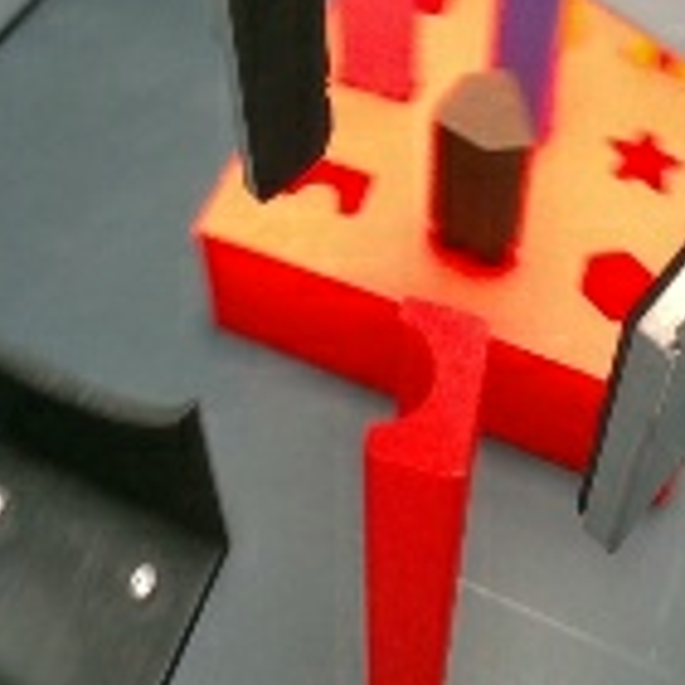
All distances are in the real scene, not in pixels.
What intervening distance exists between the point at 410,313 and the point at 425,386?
0.014 meters

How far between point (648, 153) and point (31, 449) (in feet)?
1.035

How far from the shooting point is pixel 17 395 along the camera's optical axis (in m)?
0.319

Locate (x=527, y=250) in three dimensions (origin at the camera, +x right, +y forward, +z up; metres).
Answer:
(0.084, 0.344, 0.031)

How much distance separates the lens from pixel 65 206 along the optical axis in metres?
0.451

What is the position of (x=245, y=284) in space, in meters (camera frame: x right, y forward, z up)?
(-0.045, 0.368, 0.020)

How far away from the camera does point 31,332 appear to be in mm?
401

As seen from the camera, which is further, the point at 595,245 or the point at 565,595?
the point at 595,245

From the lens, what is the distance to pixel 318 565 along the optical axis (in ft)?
1.060

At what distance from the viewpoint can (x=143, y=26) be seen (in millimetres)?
542

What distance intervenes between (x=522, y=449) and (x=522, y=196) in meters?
0.089

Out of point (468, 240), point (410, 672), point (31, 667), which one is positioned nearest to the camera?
point (410, 672)

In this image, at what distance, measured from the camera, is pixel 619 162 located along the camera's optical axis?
0.375 meters

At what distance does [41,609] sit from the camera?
1.020ft

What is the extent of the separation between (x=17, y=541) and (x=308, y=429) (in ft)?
0.431

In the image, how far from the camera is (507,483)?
0.340m

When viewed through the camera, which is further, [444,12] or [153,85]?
[153,85]

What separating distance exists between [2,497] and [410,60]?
0.811ft

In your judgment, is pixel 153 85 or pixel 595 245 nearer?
pixel 595 245

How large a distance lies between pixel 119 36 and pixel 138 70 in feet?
0.114

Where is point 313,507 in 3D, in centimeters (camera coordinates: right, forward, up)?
(-1.3, 33.8, -5.6)

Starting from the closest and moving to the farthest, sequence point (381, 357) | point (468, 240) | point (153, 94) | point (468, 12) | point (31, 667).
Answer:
point (31, 667), point (468, 240), point (381, 357), point (468, 12), point (153, 94)

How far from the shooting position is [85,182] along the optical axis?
0.461 m
